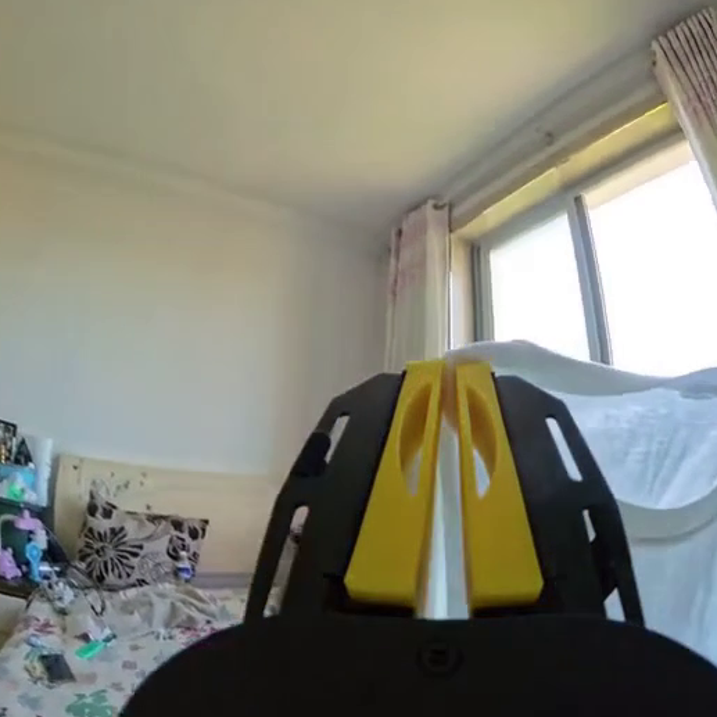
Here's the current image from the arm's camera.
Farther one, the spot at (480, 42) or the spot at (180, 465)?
The spot at (180, 465), by depth.
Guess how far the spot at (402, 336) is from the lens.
Depth: 8.9 feet.
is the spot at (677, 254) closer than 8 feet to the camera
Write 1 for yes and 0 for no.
1
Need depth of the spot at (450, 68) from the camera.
6.0 feet.
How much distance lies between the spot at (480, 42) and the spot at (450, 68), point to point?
It's about 0.8 feet.
